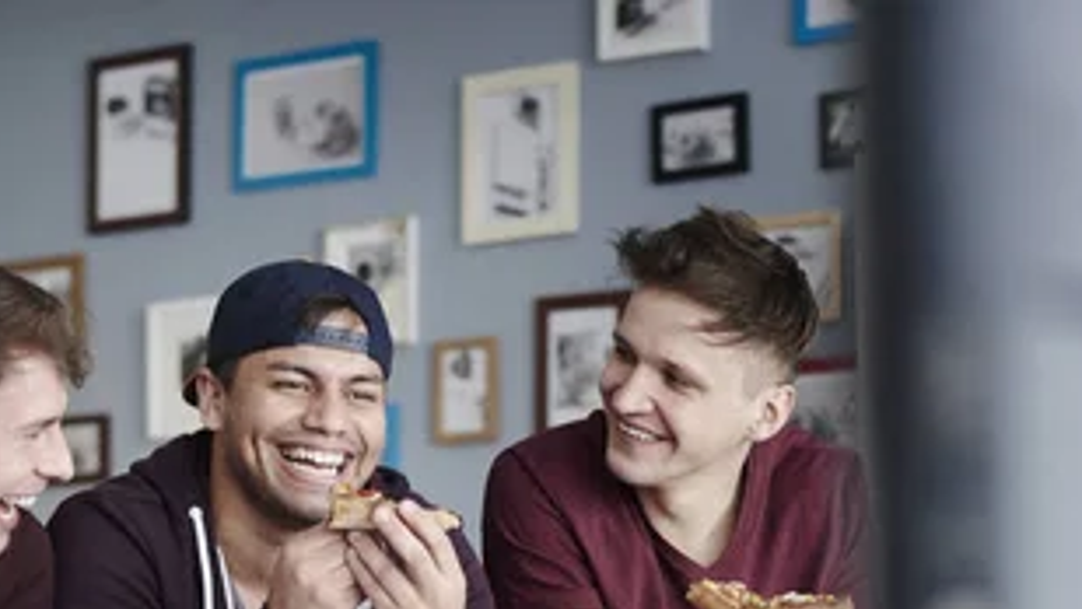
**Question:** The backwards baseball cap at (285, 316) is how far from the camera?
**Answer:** The estimated depth of the backwards baseball cap at (285, 316) from the camera is 4.42 m.

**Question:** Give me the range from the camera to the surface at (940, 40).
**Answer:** Relative to the camera, the surface at (940, 40) sits at a depth of 1.37 m.

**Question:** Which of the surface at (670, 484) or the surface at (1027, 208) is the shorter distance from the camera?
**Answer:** Out of the surface at (670, 484) and the surface at (1027, 208), closest to the camera is the surface at (1027, 208).

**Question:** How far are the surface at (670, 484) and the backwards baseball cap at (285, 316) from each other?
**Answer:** The real-world distance between the surface at (670, 484) and the backwards baseball cap at (285, 316) is approximately 0.54 m.

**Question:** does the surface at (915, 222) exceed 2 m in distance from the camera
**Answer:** no

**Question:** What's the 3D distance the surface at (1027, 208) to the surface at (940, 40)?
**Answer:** The estimated distance from the surface at (940, 40) to the surface at (1027, 208) is 0.07 m.

